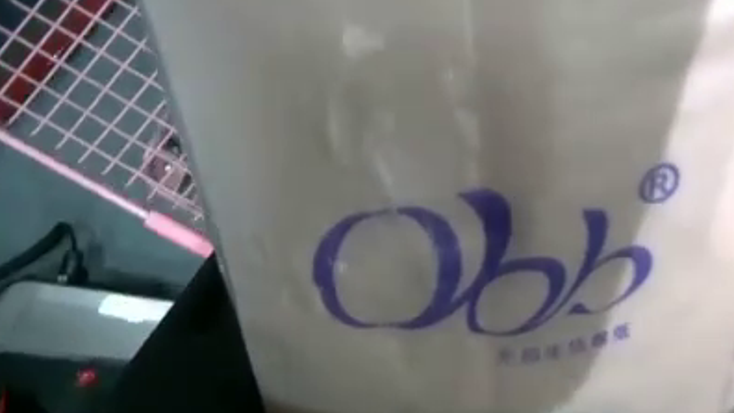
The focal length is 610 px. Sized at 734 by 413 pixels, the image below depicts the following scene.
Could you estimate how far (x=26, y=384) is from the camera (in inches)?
34.92

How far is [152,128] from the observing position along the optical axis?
1161 millimetres

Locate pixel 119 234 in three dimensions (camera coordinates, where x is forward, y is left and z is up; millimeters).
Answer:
(1083, 409, -45)

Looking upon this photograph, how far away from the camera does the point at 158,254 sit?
42.99 inches

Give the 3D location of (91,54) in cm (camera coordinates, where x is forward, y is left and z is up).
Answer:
(113.7, 48.3, 27.2)

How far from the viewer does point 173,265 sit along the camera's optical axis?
109.7 centimetres

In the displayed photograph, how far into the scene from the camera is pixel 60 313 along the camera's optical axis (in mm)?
891

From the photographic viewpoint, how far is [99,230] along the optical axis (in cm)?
108.1

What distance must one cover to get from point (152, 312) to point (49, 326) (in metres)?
0.132

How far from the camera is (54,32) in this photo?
3.493 ft

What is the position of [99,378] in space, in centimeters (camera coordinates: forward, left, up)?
(87.2, 35.1, -22.8)

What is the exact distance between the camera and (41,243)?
105.6 centimetres

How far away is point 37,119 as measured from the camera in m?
1.108
